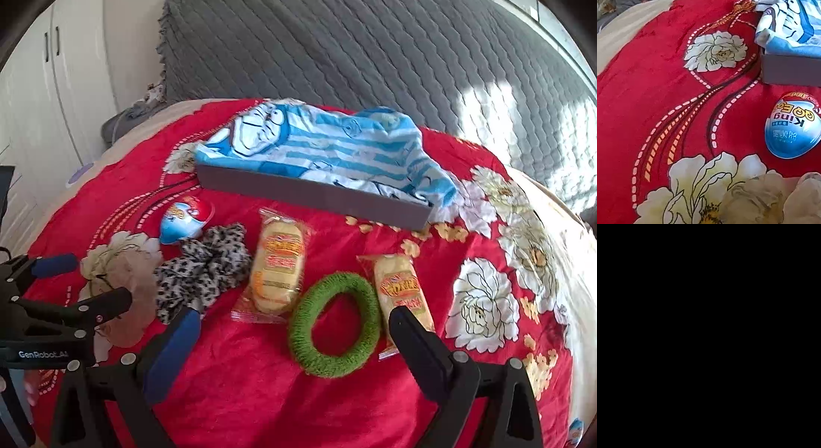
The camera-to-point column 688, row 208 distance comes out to 147 mm.
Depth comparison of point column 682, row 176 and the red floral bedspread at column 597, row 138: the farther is the red floral bedspread at column 597, row 138.
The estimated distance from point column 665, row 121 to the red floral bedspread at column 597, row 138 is 83 mm.
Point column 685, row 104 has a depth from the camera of 221 mm.
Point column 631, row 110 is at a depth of 238 mm.
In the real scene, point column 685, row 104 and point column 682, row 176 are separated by 78 mm, point to point.
